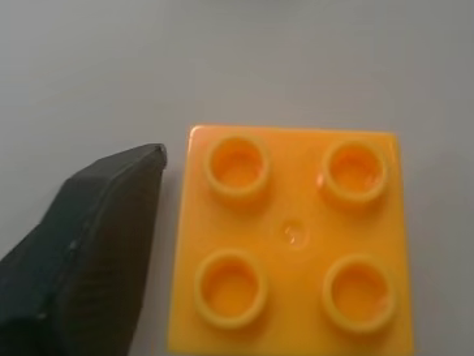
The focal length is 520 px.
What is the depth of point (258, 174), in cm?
8.2
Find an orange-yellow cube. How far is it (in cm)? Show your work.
Position in the image: (292, 269)
Opposite edges: (179, 240), (405, 247)
Span in the image = √((405 - 179)² + (247 - 240)²) = 226 px
Actual span ≈ 3.4 cm
Distance = focal length · actual span / span in the image = 520 · 3.4 / 226 = 7.8 cm
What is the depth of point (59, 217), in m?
0.066
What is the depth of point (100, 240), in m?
0.065
